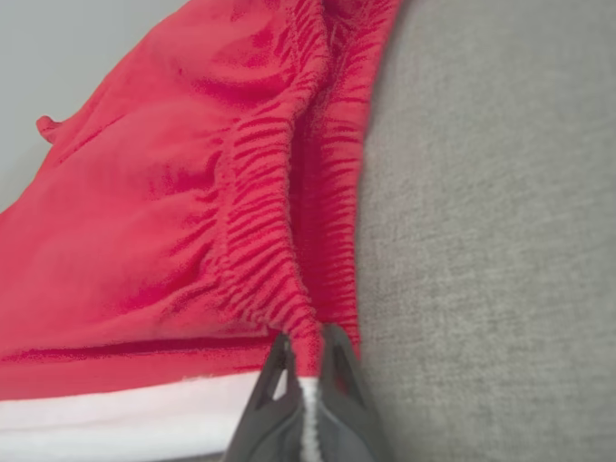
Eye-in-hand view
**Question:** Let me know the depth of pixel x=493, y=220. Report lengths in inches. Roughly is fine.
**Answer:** Somewhere near 4 in.

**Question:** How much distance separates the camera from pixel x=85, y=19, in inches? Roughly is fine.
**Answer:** Approximately 27 in.

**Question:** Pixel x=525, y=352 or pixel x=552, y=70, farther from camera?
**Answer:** Farther: pixel x=552, y=70

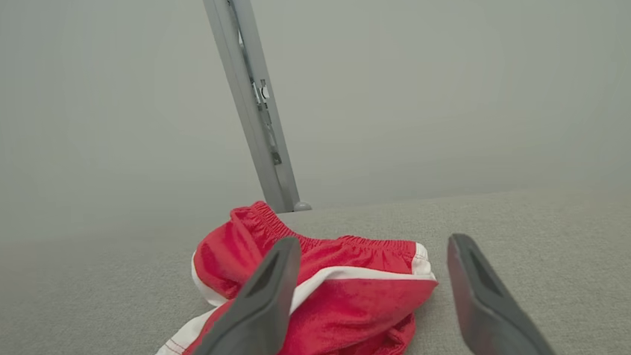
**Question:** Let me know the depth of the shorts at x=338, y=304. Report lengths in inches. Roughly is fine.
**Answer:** Somewhere near 9 in.

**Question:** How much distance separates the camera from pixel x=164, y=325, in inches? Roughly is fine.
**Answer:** Approximately 13 in.

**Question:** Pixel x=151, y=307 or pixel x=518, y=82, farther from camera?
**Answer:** Farther: pixel x=518, y=82

